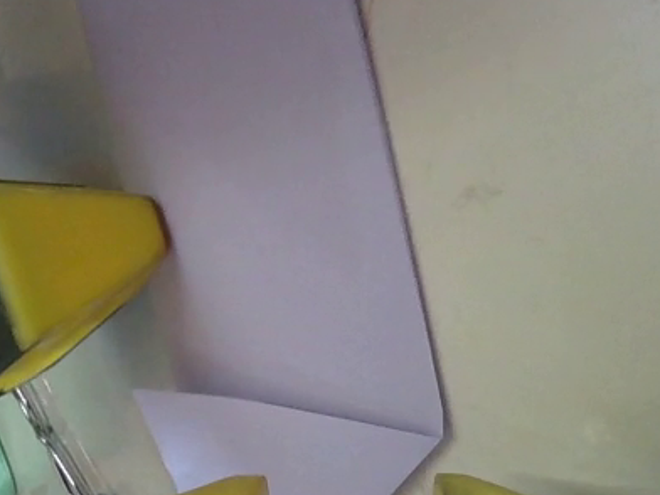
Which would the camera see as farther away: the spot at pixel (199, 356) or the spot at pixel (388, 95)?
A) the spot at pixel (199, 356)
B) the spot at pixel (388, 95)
A) the spot at pixel (199, 356)
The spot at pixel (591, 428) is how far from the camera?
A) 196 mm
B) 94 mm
B) 94 mm
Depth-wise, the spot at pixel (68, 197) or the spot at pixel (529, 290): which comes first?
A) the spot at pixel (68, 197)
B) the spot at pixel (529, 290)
B) the spot at pixel (529, 290)
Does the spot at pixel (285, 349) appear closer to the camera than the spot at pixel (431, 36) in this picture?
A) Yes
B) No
B) No
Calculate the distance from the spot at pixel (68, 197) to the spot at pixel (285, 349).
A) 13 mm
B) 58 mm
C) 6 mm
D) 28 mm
B) 58 mm
